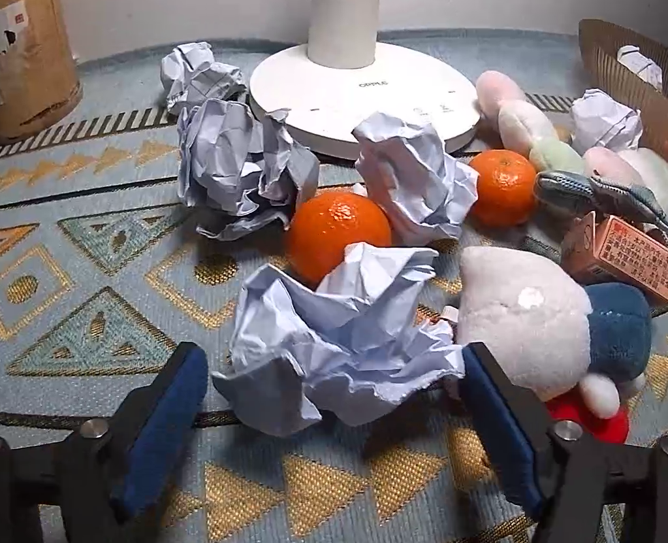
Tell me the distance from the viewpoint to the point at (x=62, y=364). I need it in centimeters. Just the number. 13.1
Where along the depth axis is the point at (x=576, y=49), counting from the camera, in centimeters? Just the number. 33.4
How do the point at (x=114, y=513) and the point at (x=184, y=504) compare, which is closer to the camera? point at (x=114, y=513)
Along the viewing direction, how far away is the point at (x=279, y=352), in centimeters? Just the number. 9.4
